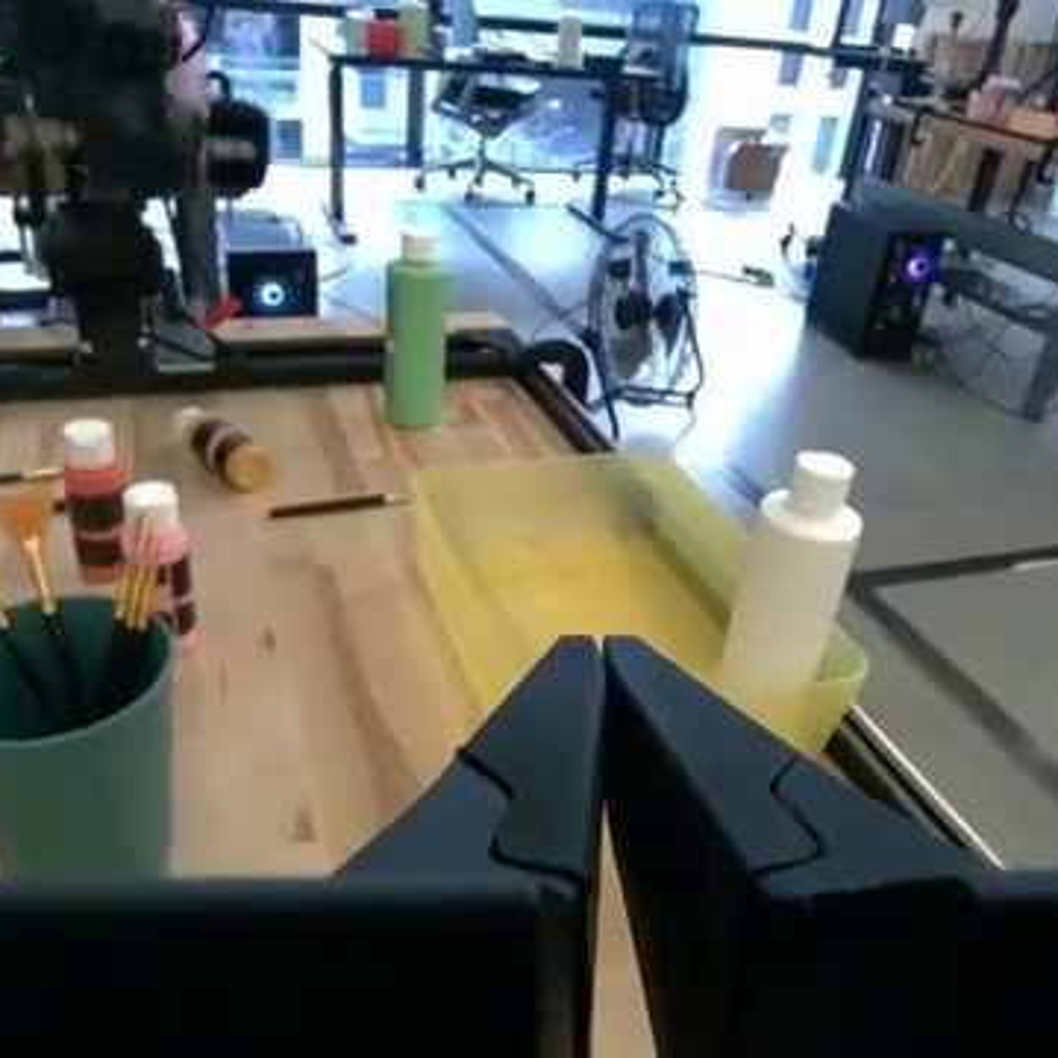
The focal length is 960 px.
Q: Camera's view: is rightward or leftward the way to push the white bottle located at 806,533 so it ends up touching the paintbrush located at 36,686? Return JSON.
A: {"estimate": "leftward"}
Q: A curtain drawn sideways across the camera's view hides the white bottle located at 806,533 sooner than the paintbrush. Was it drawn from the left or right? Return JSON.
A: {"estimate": "right"}
